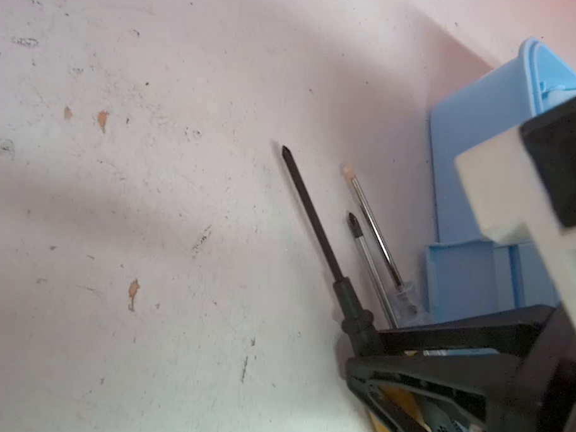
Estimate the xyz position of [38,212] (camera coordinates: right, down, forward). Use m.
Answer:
(-0.087, -0.001, 0.143)

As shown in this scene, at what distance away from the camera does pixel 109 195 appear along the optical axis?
0.521 feet

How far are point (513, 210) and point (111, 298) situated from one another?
13.5cm

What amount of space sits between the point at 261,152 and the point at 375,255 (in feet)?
0.290

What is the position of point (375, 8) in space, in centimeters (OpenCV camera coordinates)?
(5.9, -13.1, 29.3)

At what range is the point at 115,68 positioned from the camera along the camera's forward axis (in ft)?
0.562

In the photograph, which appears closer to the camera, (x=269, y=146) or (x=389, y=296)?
(x=269, y=146)

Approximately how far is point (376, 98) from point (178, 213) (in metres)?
0.158

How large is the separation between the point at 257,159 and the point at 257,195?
1.7 cm

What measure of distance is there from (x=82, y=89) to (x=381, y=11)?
0.215 meters

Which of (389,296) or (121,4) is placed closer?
(121,4)

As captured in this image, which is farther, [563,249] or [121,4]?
[121,4]

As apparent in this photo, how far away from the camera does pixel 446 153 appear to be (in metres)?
0.287

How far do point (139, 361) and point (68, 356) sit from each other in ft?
0.080

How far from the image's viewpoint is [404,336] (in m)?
0.195

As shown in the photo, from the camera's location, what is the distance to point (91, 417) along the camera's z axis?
0.139 meters

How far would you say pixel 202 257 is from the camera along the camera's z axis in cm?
17.7

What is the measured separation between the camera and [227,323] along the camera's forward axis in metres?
0.178

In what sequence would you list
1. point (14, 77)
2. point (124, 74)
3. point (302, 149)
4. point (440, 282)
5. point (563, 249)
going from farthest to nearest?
point (440, 282)
point (302, 149)
point (124, 74)
point (14, 77)
point (563, 249)

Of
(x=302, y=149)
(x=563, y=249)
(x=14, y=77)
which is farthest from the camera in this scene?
(x=302, y=149)

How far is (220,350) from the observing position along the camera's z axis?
6.82 inches

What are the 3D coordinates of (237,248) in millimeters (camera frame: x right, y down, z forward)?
(-23, 14, 189)

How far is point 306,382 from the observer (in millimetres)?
196
